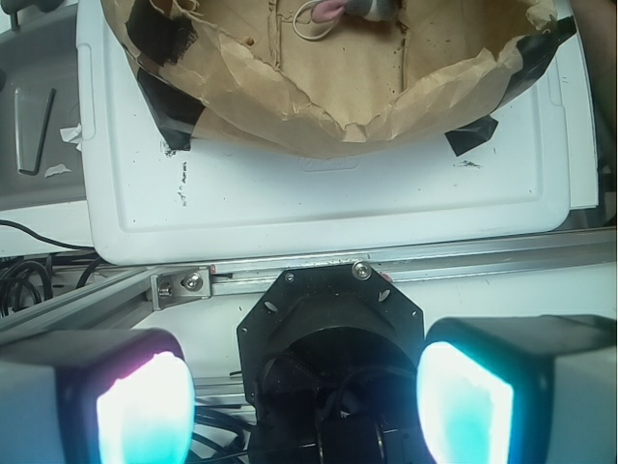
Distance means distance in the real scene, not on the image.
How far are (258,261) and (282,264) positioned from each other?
0.02 m

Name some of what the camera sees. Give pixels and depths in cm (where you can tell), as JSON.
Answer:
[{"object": "white board", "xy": [319, 203]}, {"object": "aluminium rail", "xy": [463, 259], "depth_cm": 26.7}]

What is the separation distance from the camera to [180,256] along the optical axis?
271mm

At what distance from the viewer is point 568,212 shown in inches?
10.27

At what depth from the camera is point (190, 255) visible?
0.27 m

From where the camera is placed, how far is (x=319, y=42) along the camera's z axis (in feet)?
0.85

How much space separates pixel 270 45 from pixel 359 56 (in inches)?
2.92

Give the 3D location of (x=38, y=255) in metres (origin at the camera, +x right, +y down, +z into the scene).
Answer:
(-0.251, 0.019, 0.296)

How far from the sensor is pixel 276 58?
10.12 inches

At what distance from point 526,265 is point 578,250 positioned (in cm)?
5.4

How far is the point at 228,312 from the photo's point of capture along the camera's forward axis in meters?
0.28

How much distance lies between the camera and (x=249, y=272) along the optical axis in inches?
10.81

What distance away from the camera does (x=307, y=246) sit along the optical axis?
26.9 centimetres

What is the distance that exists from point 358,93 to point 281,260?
6.01 inches

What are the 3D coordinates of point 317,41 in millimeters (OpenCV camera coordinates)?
(20, -163, 259)
